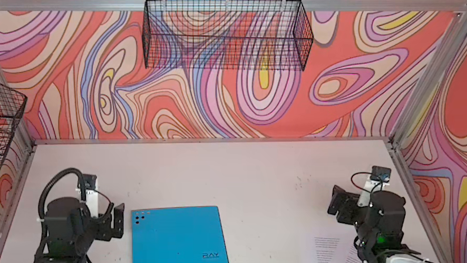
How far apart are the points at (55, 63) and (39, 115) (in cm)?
20.7
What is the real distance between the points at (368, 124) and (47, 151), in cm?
104.8
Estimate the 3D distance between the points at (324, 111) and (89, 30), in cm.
72.8
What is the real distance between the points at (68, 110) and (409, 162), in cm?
109.0
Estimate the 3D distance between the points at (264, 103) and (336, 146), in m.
0.293
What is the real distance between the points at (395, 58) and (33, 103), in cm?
105.4
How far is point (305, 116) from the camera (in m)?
1.224
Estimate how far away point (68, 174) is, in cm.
66.5
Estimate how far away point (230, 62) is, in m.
1.100
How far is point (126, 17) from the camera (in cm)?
97.9
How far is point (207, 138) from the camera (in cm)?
127.5
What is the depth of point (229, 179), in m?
1.300
